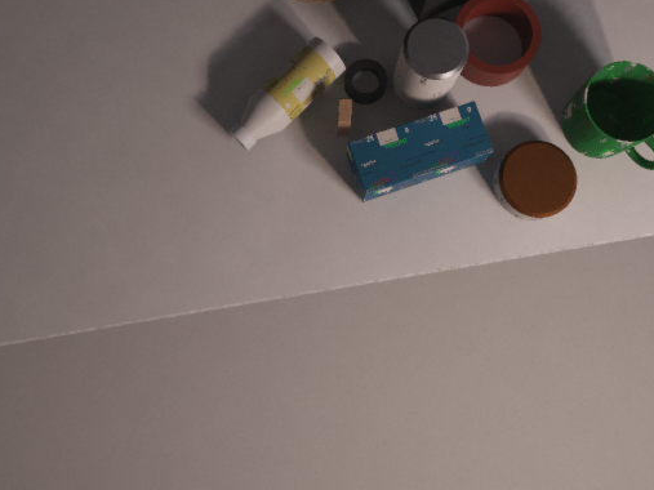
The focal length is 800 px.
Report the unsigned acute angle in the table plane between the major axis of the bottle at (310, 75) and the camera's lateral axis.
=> 45°
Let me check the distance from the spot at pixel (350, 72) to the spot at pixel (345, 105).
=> 2.7 inches
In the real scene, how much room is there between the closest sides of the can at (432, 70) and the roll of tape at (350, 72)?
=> 0.3 inches
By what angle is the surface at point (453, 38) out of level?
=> 0°
